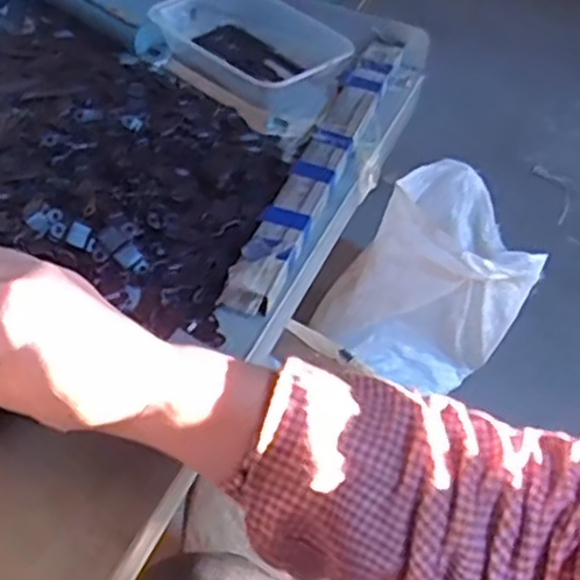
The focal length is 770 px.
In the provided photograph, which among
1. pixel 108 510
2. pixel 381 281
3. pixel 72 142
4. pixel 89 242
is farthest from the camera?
pixel 381 281

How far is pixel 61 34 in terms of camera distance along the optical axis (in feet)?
2.25

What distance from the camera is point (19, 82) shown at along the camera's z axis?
24.40 inches

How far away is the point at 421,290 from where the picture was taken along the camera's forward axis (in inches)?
48.43

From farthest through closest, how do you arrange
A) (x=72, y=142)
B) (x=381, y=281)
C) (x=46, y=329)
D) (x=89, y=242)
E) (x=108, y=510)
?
(x=381, y=281)
(x=72, y=142)
(x=89, y=242)
(x=108, y=510)
(x=46, y=329)

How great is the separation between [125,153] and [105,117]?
0.06 metres

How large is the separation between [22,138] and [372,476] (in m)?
0.38

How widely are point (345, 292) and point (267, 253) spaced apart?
87.1 cm

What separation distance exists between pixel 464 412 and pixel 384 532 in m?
0.07

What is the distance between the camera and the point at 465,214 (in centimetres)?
127.5

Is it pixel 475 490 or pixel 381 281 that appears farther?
pixel 381 281

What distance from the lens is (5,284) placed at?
34.0 cm

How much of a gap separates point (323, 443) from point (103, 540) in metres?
0.12

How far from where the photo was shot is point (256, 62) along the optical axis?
0.69 m

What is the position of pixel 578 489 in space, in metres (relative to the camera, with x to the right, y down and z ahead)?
(0.129, 0.090, 0.350)

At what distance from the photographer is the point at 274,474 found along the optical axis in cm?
34.6

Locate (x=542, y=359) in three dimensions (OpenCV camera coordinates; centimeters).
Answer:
(60.2, 16.7, 187.1)

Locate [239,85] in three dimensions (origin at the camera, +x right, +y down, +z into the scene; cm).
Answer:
(-4.1, -16.5, 62.5)

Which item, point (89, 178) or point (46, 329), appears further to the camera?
point (89, 178)

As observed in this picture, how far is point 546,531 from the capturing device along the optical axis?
0.34m

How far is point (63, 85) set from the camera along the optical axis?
24.76 inches

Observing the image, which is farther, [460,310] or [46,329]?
[460,310]

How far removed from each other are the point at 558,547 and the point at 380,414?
0.315 ft
